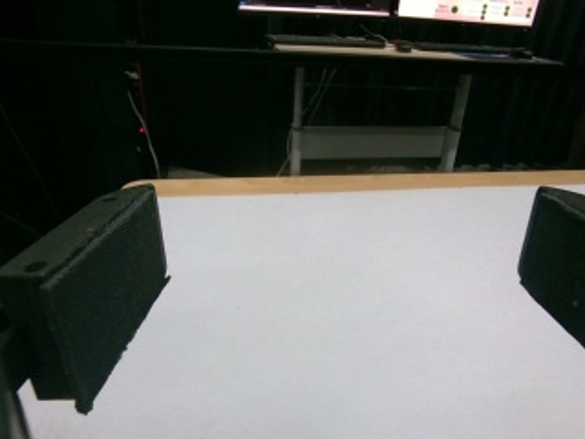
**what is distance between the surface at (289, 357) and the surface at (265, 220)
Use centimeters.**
Approx. 18.2 centimeters.

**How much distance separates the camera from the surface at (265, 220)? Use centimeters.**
Approx. 40.2 centimeters.

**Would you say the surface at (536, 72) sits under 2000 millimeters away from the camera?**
Yes.

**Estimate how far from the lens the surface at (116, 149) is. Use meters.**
Approx. 1.543 meters.

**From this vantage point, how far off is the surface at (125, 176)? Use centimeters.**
Approx. 160.8 centimeters.

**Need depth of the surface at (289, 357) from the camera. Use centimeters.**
Approx. 24.2 centimeters.

